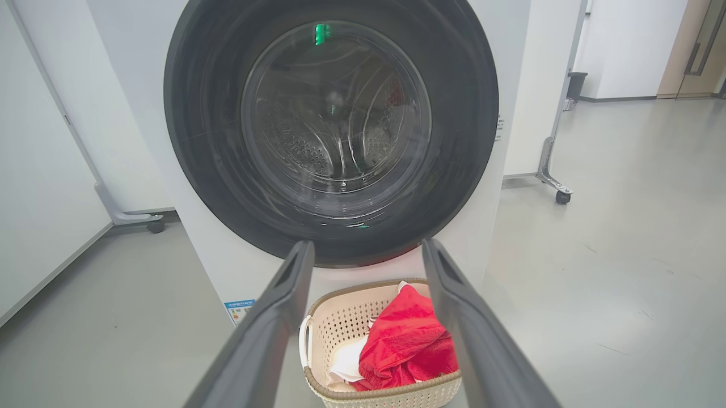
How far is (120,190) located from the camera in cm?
88.3

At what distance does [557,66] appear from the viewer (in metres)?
0.958

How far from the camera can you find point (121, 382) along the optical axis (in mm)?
530

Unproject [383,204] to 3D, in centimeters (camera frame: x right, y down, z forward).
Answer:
(3.2, -2.5, 48.1)

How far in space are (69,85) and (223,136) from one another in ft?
2.359

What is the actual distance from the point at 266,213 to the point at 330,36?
276mm

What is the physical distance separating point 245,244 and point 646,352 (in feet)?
2.644

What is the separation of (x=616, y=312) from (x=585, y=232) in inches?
13.69

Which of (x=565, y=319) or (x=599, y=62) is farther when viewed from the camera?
(x=599, y=62)

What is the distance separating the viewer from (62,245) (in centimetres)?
75.3

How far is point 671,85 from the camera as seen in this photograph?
2497mm

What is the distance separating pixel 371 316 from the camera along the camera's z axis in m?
0.573

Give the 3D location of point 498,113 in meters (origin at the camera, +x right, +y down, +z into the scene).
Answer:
(0.195, -0.153, 0.399)

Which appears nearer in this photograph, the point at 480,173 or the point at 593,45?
the point at 480,173

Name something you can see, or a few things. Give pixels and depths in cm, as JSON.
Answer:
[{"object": "steel drum", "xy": [334, 135], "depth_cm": 46.3}]

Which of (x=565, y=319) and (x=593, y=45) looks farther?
(x=593, y=45)

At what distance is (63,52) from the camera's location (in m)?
0.662

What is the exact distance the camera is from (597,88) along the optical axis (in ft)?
8.314
